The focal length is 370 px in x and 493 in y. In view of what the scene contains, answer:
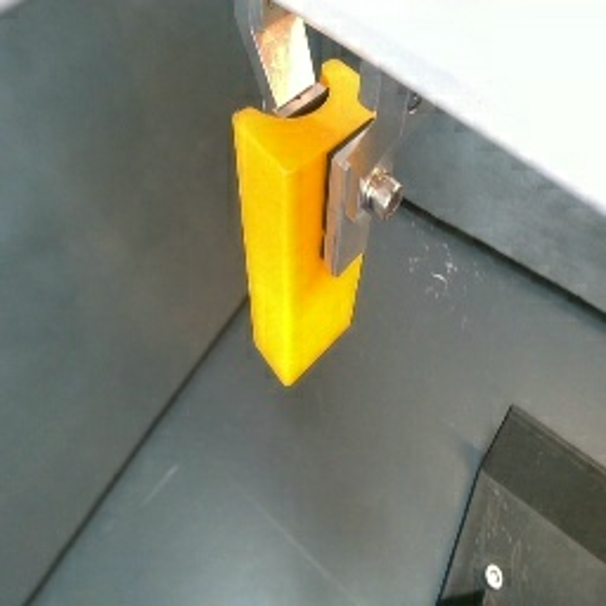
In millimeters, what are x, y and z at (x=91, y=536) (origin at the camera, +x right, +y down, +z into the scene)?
(-139, 118, 250)

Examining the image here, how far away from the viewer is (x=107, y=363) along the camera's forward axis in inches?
10.05

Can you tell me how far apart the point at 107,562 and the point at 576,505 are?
30.3 centimetres

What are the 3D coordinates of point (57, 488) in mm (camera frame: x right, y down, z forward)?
(-154, 89, 238)

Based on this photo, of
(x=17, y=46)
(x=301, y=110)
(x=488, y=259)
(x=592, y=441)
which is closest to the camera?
(x=301, y=110)

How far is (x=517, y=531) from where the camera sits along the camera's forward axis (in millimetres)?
238

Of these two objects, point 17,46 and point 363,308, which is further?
point 363,308

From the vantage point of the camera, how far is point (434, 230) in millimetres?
355

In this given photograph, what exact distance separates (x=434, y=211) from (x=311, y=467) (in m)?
0.213

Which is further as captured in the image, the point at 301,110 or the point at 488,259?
the point at 488,259

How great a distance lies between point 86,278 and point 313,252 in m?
0.178

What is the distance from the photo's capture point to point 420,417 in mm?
278

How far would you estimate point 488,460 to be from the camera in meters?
0.251

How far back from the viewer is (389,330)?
1.020 feet

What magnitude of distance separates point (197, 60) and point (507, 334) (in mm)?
303

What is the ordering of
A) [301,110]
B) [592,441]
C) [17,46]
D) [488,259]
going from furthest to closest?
[488,259] → [592,441] → [17,46] → [301,110]

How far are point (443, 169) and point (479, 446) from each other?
18.8cm

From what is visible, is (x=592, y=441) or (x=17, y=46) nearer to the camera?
(x=17, y=46)

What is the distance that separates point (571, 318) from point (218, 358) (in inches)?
11.71

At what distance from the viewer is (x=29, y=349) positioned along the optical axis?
22.9 cm

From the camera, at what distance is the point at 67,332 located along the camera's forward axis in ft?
0.790

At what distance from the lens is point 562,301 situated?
317 mm

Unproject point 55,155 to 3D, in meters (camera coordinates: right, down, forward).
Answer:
(-0.155, -0.073, 0.237)
